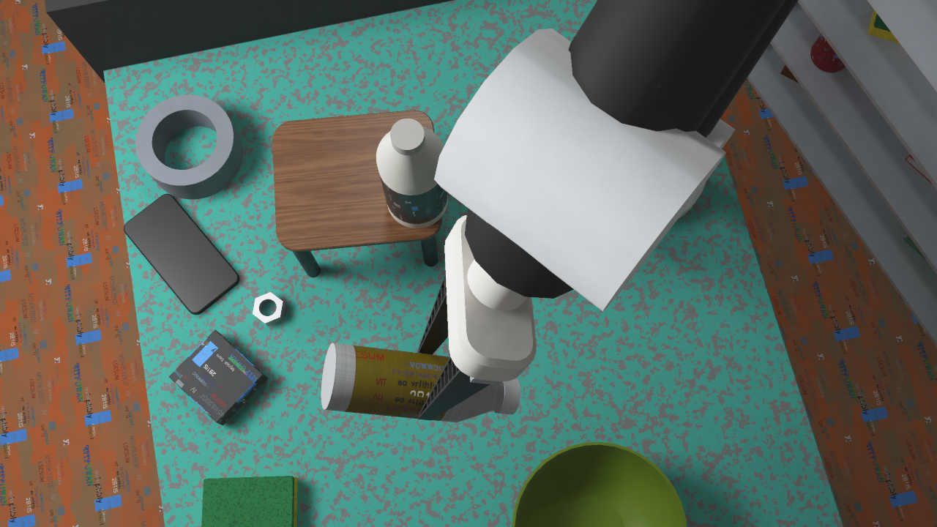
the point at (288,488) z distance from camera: 40 inches
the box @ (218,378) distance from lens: 41 inches
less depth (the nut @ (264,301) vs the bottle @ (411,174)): the bottle
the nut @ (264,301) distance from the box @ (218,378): 4 inches
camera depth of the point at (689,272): 43 inches
